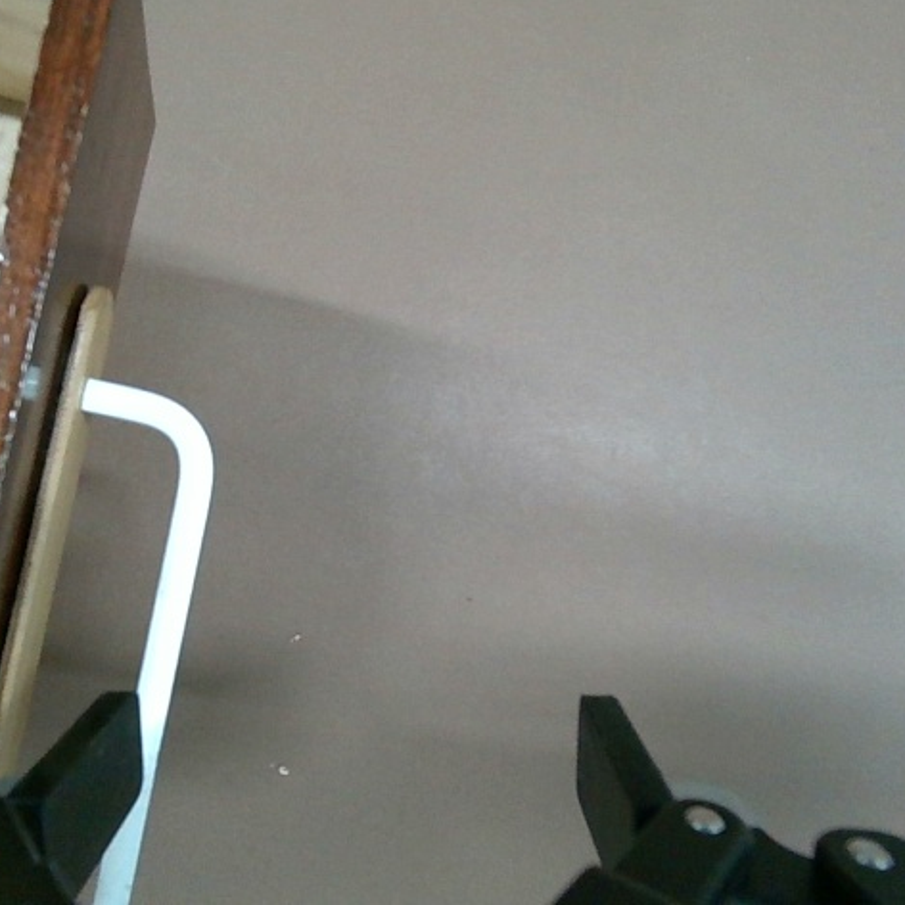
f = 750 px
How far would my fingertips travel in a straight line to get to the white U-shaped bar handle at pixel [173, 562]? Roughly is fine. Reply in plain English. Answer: About 6 cm from the white U-shaped bar handle at pixel [173, 562].
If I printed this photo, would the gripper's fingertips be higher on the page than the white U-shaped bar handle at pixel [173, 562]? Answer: No.
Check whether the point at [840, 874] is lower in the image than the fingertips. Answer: Yes.
